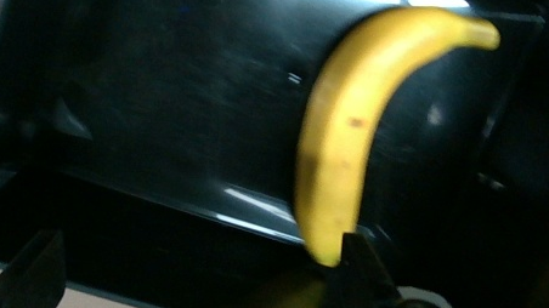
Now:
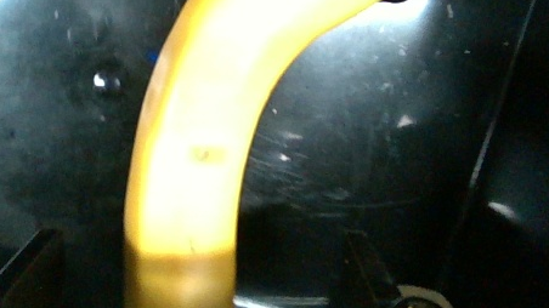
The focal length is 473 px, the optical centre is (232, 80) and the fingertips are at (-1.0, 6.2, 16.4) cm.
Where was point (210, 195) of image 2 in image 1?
[356, 142]
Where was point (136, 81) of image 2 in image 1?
[308, 80]
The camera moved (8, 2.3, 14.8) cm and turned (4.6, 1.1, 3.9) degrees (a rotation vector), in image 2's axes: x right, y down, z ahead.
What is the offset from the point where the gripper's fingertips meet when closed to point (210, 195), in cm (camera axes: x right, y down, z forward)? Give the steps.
Same point in image 1: (356, 142)
Lens distortion: small
Corrected for the turn = (356, 142) rotated by (-4.6, -1.1, -3.9) degrees = (353, 172)
Parallax in x = 353 - 210 = 143 px
Pixels from centre = 353 - 232 = 121 px
Depth = (focal length × move right - pixels from centre × move ahead) / parallax = (473 × 8 - 121 × 14.8) / 143 = (3784 - 1790.8) / 143 = 1993.2 / 143 = 13.9 cm
Right of the camera = (x - centre x) × depth / focal length = (210 - 232) × 13.9 / 473 = -0.6 cm
Down from the camera = (y - centre y) × depth / focal length = (195 - 80) × 13.9 / 473 = 3.4 cm
From the fingertips = (right, down, depth) - fingertips = (-0.6, 3.4, 13.9) - (-1.0, 6.2, 16.4) = (0.4, -2.8, -2.5) cm
Between the fingers? no
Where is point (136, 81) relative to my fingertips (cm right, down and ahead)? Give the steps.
Same point in image 1: (308, 80)
Lens distortion: small
Corrected for the turn = (308, 80) rotated by (-4.6, -1.1, -3.9) degrees = (300, 113)
Parallax in x = 300 - 136 = 164 px
Pixels from centre = 300 - 232 = 68 px
Depth = (focal length × move right - pixels from centre × move ahead) / parallax = (473 × 8 - 68 × 14.8) / 164 = (3784 - 1006.4) / 164 = 2777.6 / 164 = 16.9 cm
Right of the camera = (x - centre x) × depth / focal length = (136 - 232) × 16.9 / 473 = -3.4 cm
Down from the camera = (y - centre y) × depth / focal length = (81 - 80) × 16.9 / 473 = 0.0 cm
From the fingertips = (right, down, depth) - fingertips = (-3.4, 0.0, 16.9) - (-1.0, 6.2, 16.4) = (-2.4, -6.2, 0.5) cm
Between the fingers? no
